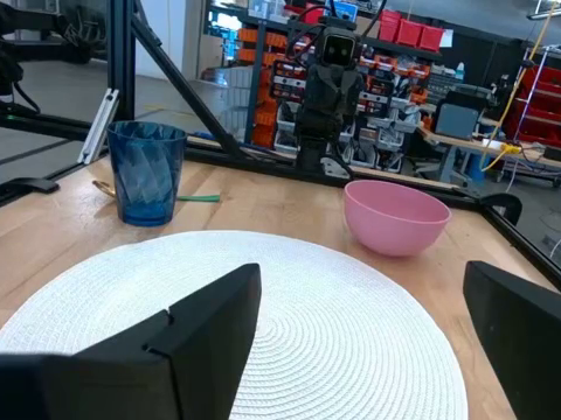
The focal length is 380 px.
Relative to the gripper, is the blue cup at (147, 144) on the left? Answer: yes
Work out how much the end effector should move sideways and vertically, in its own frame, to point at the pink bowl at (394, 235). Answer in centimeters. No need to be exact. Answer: 8 to the right and 14 down
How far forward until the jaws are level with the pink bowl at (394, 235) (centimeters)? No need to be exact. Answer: 34
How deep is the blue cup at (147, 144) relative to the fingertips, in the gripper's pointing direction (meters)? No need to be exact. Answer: 0.33
